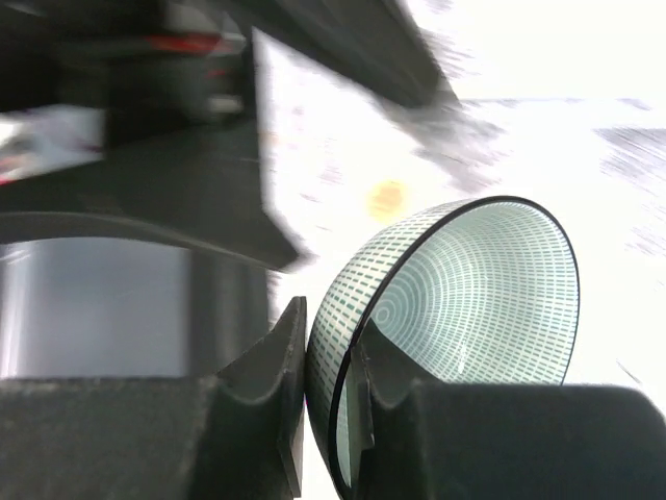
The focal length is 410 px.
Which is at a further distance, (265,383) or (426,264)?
(426,264)

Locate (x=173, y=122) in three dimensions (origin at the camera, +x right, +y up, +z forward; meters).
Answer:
(-0.065, 0.054, 0.166)

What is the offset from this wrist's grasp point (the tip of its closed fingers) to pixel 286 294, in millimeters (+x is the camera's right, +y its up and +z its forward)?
(-39, -15, 206)

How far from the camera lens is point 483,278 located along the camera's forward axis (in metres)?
0.153

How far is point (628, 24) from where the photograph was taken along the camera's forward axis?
0.243m

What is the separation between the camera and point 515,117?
271 mm

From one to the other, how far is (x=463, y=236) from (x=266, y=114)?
0.296m

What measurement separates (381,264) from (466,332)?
0.078m

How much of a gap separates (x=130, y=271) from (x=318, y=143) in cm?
28.5

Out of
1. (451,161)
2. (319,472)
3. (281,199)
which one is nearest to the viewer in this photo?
(451,161)

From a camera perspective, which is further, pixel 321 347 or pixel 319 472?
pixel 319 472

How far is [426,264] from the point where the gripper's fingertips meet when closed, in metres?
0.040

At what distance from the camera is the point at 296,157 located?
14.34 inches

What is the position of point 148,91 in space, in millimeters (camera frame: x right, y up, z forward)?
(-67, 59, 148)

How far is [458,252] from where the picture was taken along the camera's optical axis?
0.487 ft

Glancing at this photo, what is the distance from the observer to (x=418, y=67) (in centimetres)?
9.6

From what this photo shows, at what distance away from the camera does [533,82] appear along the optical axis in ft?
0.879

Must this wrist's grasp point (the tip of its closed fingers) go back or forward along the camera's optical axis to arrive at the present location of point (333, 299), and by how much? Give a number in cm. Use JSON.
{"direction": "back", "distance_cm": 4.1}

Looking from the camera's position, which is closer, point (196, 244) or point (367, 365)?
point (367, 365)

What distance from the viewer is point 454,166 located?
0.951ft

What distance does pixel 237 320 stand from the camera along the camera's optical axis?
0.383 meters

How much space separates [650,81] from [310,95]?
0.801 feet

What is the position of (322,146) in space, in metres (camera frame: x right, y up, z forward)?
(-0.010, 0.093, 0.350)

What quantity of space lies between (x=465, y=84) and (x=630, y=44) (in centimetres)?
9.6

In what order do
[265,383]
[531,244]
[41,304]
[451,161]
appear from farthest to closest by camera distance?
1. [41,304]
2. [451,161]
3. [531,244]
4. [265,383]

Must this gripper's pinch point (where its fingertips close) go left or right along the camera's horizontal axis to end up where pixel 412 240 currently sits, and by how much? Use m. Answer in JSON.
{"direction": "right", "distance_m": 0.021}
